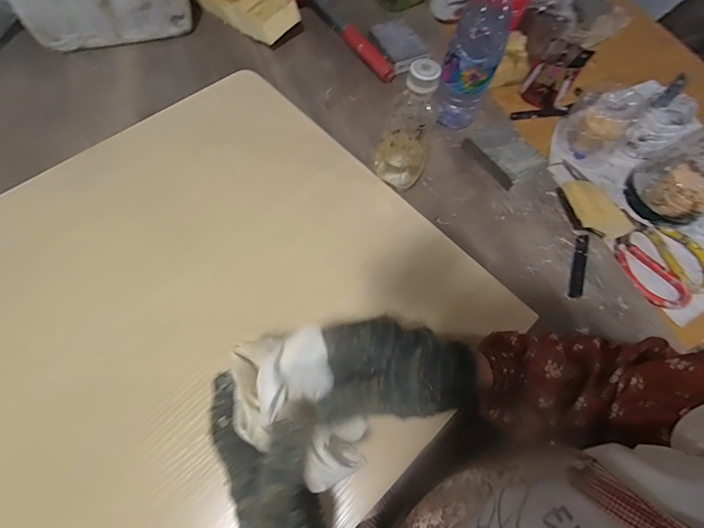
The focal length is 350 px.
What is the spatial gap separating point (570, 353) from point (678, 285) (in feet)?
0.924

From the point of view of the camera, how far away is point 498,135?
1.623 ft

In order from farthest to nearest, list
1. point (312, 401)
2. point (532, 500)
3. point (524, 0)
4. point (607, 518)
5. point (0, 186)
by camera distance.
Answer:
point (524, 0)
point (0, 186)
point (312, 401)
point (532, 500)
point (607, 518)

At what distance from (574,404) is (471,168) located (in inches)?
13.43

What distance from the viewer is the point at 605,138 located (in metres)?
0.496

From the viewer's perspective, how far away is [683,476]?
18.2 cm

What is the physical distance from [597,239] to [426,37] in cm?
43.1

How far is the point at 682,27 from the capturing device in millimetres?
1082

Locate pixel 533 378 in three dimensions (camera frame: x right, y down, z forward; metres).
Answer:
(0.143, 0.090, 0.278)

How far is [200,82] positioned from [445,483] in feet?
1.957

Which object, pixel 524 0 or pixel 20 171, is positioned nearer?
pixel 20 171

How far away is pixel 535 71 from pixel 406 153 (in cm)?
29.4

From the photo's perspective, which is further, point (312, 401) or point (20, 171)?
point (20, 171)

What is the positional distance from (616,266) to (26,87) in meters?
0.871

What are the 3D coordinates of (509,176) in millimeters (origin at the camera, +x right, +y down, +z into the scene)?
(214, -118, 480)

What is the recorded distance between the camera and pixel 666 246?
0.467 m

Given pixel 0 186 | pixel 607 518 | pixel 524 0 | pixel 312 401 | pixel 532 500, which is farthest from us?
pixel 524 0

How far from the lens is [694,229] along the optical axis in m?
0.483

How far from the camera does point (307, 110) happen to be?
535 mm

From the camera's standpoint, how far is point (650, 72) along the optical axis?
619 millimetres

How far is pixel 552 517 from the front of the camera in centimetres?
19.7

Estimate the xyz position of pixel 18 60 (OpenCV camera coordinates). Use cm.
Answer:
(-51.3, -31.3, 54.6)

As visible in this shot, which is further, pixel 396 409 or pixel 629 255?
pixel 629 255
